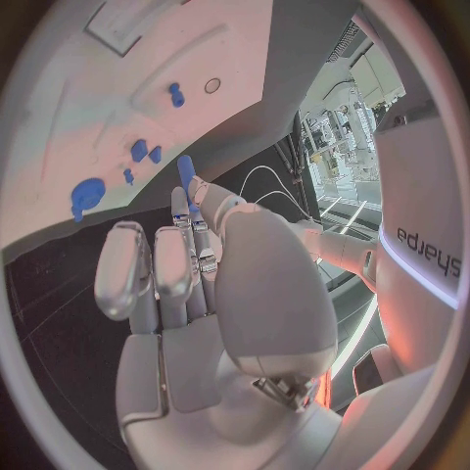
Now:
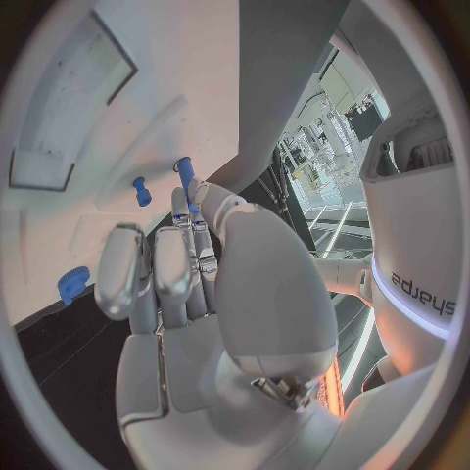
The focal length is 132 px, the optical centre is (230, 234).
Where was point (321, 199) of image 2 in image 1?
[336, 190]
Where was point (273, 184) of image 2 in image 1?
[290, 153]
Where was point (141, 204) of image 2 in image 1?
[175, 104]
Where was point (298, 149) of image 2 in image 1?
[319, 132]
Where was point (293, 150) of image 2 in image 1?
[314, 132]
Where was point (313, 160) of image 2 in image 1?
[334, 147]
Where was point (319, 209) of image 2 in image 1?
[333, 199]
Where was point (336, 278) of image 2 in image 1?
[341, 252]
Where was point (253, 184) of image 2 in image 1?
[270, 149]
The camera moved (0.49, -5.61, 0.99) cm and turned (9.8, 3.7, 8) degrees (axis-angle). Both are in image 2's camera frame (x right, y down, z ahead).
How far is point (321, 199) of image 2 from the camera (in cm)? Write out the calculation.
Same point in image 1: (336, 190)
Lens distortion: too large to triangulate
Depth by eye ≈ 356.1 cm
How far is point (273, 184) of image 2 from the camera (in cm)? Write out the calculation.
Same point in image 1: (290, 153)
Lens distortion: too large to triangulate
Depth by eye ≈ 68.8 cm
